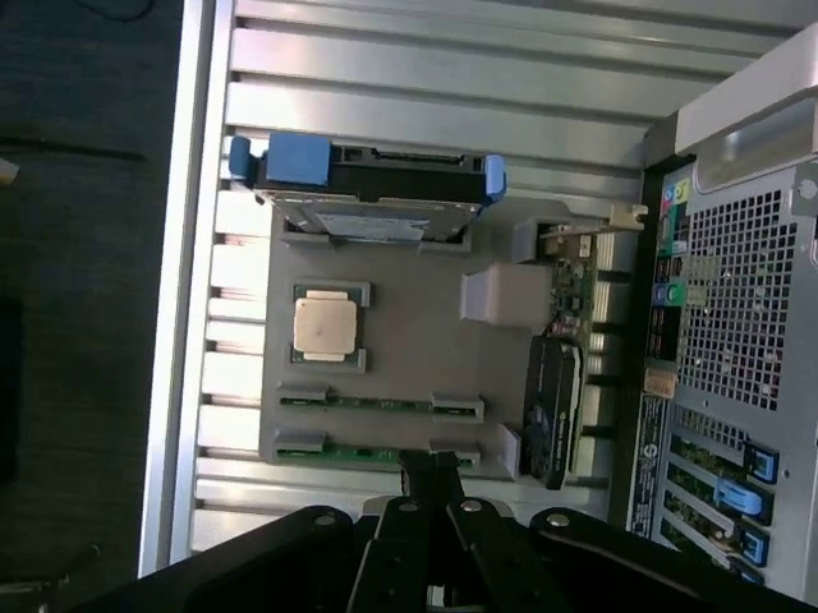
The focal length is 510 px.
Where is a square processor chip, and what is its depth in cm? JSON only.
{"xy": [321, 321], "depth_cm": 35.1}
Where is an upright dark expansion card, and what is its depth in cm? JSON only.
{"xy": [552, 408], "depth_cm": 30.4}
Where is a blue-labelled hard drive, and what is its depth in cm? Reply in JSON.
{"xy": [371, 190], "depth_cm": 21.8}
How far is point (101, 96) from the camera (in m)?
1.193
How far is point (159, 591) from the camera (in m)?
0.075
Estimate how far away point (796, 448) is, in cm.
22.5
